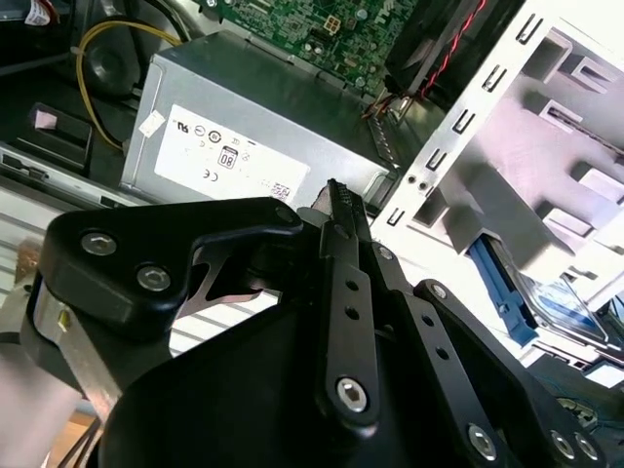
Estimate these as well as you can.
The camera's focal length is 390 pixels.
**For this photo, is the surface at x=583, y=186 or the surface at x=122, y=452 closer to the camera?**
surface at x=122, y=452

**The surface at x=526, y=319 and the surface at x=565, y=171: distance (millimetres)? A rough figure will do. Number only.**
168

**How much more distant from the viewpoint is the surface at x=546, y=286 than the surface at x=526, y=319 (millimetres)? A rough figure will do. Number only.**
50

**Calculate the distance from the surface at x=388, y=19 to the surface at x=122, y=452. I need it in millimetres. A rough figure will do. Number only.**
322

**In this picture, how far from the camera is the surface at x=388, y=19 (millimetres)? A rough figure will do. Number only.**
295

